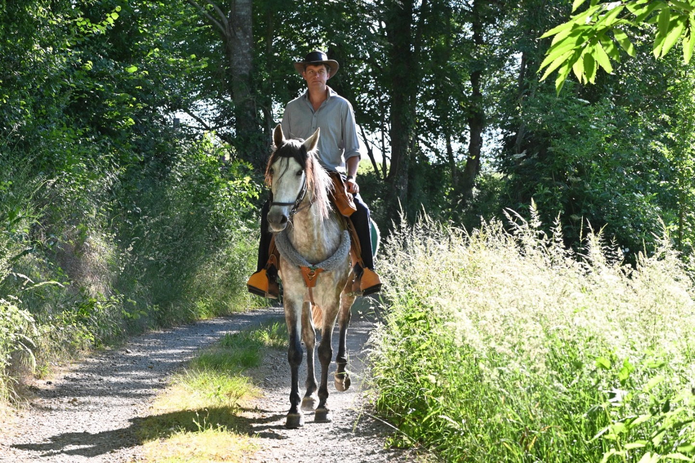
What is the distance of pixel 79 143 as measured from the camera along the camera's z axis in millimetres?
22922

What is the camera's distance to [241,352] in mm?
17797

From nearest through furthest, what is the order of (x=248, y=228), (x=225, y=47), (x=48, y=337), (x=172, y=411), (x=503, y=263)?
(x=503, y=263), (x=172, y=411), (x=48, y=337), (x=248, y=228), (x=225, y=47)

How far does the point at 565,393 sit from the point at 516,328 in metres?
0.53

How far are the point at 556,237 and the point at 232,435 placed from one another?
294 cm

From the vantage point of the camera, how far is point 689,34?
6.88m

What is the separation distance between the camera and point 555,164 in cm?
3145

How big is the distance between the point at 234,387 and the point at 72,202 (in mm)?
7128

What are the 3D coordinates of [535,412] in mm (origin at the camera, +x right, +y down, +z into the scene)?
(941, 906, 7445)

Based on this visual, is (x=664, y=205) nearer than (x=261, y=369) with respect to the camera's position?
No

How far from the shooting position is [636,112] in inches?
1427

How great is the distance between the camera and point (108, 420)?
495 inches

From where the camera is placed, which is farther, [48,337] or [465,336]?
[48,337]

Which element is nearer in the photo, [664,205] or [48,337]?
[48,337]

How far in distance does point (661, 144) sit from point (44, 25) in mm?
14113

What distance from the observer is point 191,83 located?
124 feet

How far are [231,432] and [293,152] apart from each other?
91.9 inches

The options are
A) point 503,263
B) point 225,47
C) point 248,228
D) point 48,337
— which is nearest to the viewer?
point 503,263

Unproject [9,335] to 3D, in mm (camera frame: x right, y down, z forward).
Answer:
(-2893, 894, 12742)

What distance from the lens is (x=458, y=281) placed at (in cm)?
1139

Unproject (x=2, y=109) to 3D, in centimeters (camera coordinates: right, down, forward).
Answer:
(-458, -161, 1970)

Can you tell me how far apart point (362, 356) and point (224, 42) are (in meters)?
30.6

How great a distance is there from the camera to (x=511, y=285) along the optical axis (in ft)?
27.9
